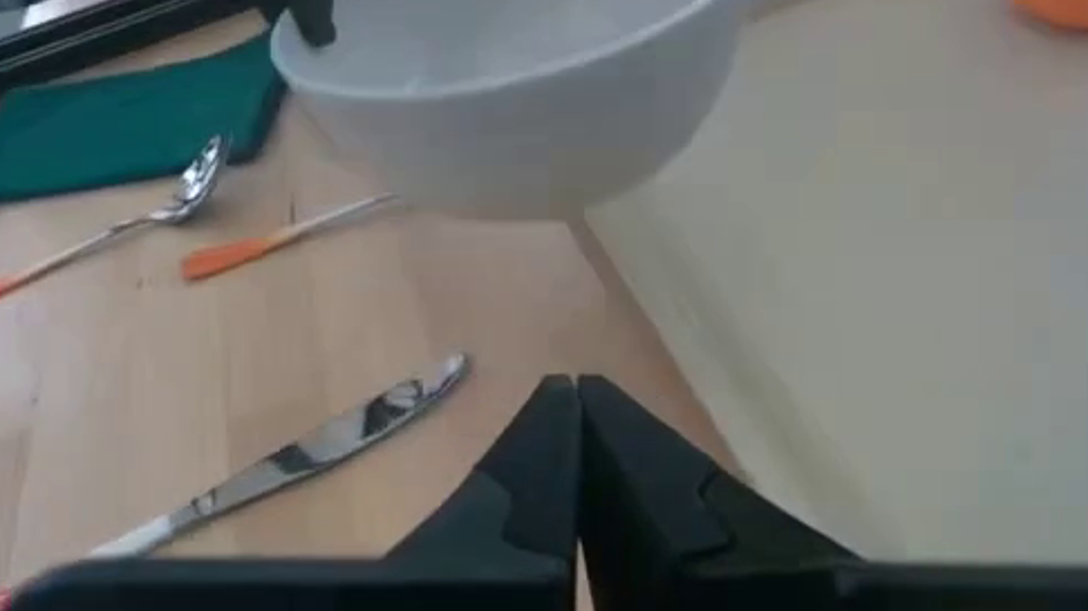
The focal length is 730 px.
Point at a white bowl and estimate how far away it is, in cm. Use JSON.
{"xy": [516, 83], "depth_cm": 17.1}
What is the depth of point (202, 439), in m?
0.310
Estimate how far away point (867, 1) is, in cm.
41.3
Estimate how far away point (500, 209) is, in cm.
20.5
